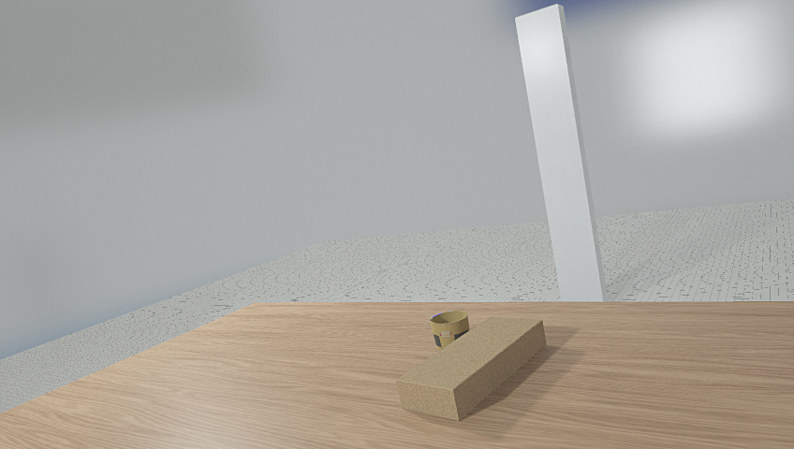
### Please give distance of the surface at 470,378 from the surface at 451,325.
140 mm

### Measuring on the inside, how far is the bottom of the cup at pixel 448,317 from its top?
29 mm

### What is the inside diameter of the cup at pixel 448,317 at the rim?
42 mm

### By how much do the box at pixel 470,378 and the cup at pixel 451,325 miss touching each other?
20 mm

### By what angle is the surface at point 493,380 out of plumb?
0°

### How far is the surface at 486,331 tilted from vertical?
90°

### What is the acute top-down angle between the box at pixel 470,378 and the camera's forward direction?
43°

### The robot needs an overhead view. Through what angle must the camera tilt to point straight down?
83°

